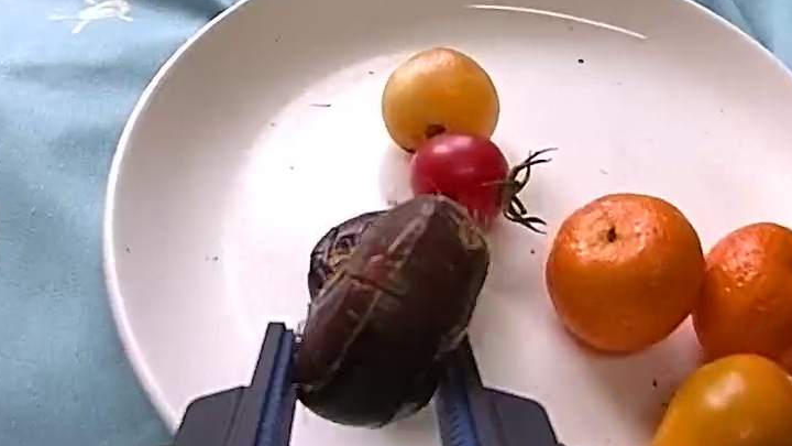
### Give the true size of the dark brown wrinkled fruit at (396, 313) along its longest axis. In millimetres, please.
38 mm

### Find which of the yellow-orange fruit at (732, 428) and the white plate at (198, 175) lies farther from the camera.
the white plate

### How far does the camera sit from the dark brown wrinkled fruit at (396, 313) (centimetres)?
9.9 cm

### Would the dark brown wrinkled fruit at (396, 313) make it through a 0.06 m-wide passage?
yes

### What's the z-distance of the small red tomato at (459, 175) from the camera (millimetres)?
199 mm

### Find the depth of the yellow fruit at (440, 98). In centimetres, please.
21.5 cm

